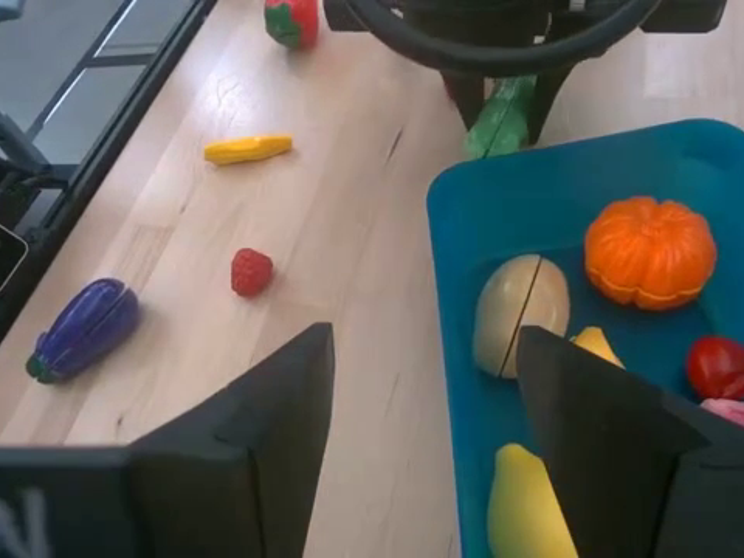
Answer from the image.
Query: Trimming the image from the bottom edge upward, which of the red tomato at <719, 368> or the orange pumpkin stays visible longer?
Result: the orange pumpkin
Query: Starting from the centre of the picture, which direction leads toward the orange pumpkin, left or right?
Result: right
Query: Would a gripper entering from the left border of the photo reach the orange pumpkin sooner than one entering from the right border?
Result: no
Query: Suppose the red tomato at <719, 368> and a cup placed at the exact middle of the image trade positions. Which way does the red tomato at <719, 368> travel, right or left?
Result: left
